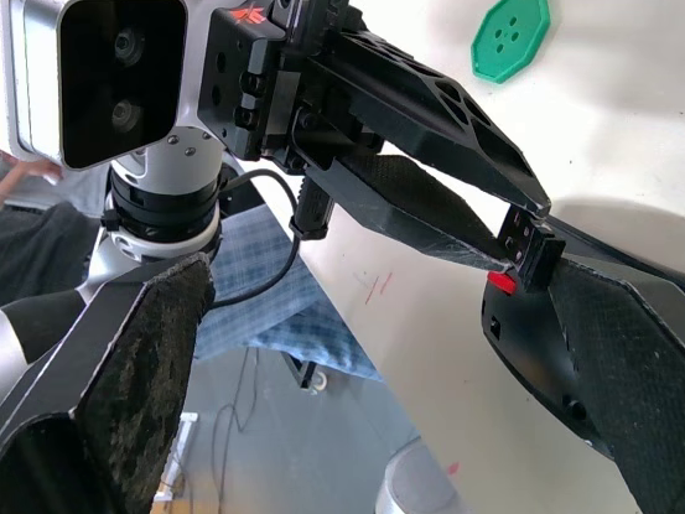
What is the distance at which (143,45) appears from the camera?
11.3cm

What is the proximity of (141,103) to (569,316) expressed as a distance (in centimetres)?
11.2

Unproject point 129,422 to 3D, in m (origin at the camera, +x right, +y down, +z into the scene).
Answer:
(-0.028, 0.022, 0.064)

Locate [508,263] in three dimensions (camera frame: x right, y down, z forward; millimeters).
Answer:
(37, 1, 108)

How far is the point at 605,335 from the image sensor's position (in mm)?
80

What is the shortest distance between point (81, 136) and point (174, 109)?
30 millimetres

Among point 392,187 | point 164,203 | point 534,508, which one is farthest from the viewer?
point 164,203

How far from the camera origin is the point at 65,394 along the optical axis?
2.20 inches

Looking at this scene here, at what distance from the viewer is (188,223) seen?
0.264 metres

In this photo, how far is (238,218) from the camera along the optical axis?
2.652 ft

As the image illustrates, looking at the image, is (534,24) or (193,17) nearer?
(193,17)

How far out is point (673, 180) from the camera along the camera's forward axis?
0.543ft

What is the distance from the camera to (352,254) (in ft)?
1.097

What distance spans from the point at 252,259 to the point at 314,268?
413 mm

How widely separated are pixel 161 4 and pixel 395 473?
0.397 m

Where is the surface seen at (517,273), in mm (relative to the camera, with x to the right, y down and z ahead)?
(39, 3, 108)

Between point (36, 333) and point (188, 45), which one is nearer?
point (188, 45)

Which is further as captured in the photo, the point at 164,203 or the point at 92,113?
the point at 164,203

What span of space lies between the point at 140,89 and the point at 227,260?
2.193 feet

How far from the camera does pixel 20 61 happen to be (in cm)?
9.9

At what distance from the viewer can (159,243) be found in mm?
266

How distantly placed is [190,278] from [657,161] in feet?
0.541

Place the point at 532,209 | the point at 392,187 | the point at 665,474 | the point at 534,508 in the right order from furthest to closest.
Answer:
the point at 534,508 → the point at 392,187 → the point at 532,209 → the point at 665,474
